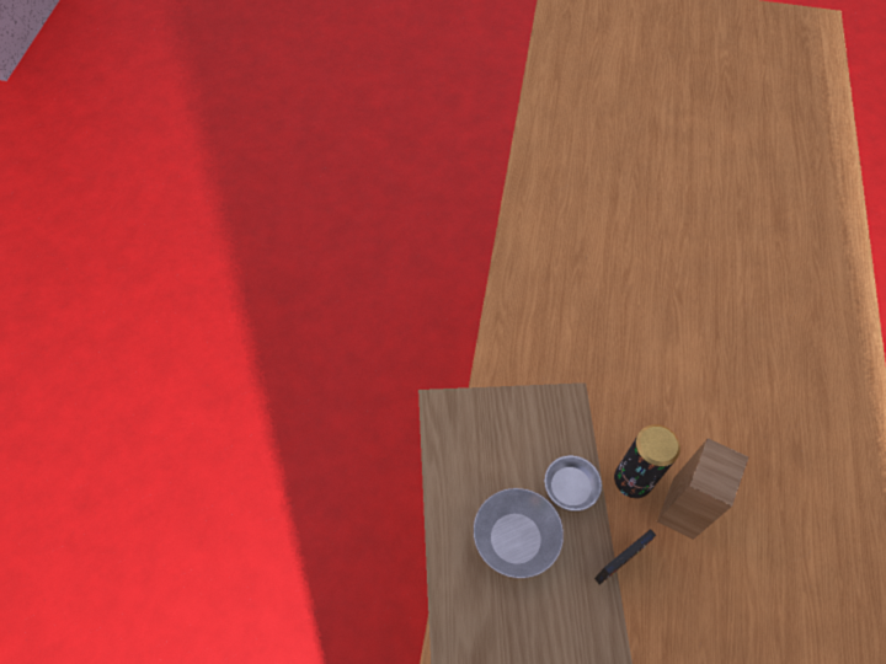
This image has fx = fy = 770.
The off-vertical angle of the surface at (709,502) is 1 deg.
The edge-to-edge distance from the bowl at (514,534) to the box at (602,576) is 0.053 m.
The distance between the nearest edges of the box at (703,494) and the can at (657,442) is 0.021 m.
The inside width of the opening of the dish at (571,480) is 0.071 m.
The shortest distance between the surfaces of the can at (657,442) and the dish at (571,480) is 0.022 m.
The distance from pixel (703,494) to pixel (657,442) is 0.079 m.
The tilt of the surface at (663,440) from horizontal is 0 deg.
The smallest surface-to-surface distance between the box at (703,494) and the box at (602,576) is 0.038 m.
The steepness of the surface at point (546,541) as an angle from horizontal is 51 deg.
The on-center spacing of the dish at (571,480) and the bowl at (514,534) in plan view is 0.104 m.
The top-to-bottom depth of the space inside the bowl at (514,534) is 0.031 m.
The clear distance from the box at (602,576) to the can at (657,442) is 0.056 m.
